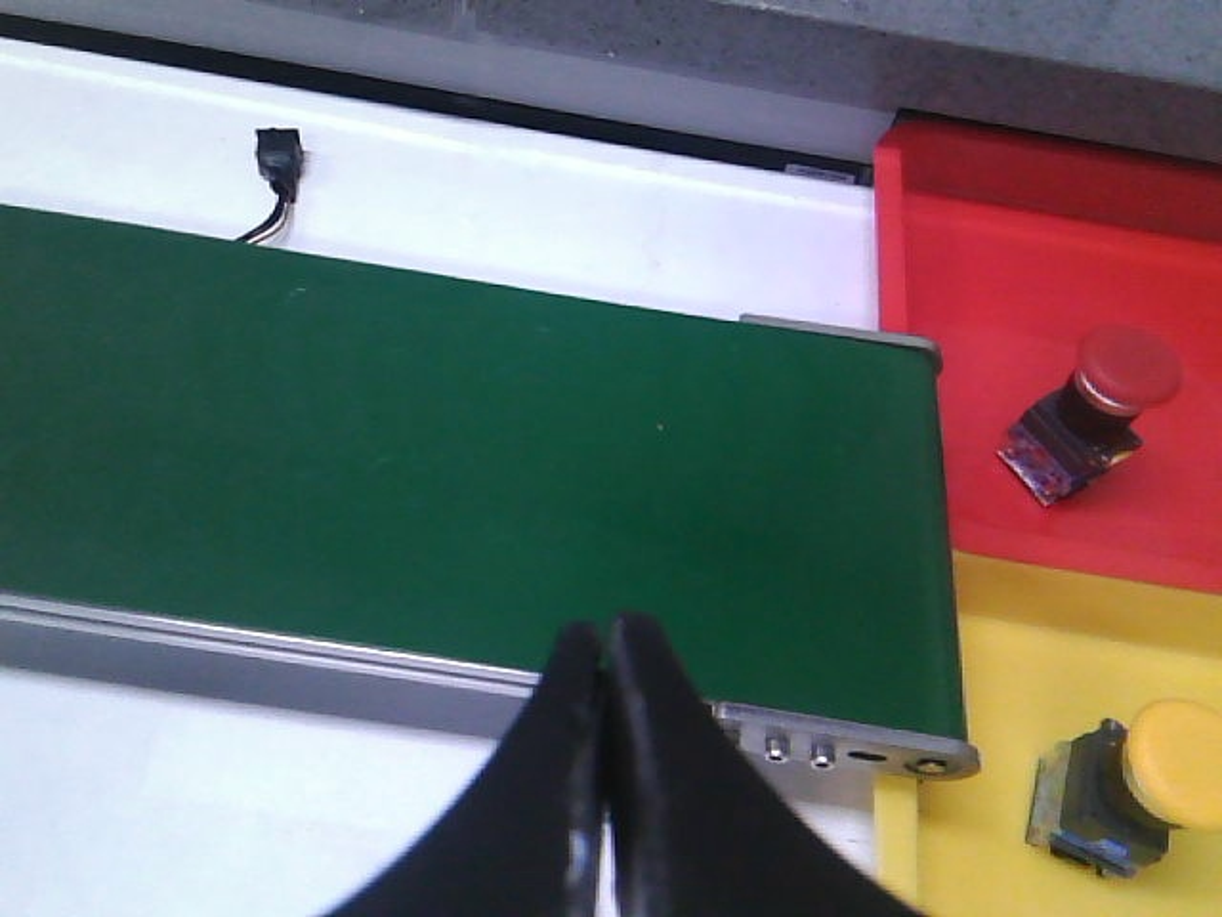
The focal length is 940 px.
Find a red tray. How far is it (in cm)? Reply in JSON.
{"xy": [1020, 239], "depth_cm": 50.0}
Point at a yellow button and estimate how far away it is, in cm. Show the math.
Location: (1173, 746)
Edge pixels: (1173, 700), (1173, 822)
Size in the image = 822 − 700 = 122 px
Actual size ≈ 3.5 cm
Distance from the camera = focal length × actual size ÷ size in the image = 940 × 3.5 ÷ 122 = 27.0 cm
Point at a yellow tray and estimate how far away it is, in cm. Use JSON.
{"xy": [1066, 650], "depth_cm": 36.9}
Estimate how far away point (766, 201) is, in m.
0.500
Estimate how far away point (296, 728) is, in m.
0.330
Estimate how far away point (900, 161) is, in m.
0.483
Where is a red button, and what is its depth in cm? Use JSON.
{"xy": [1127, 363], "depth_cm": 35.4}
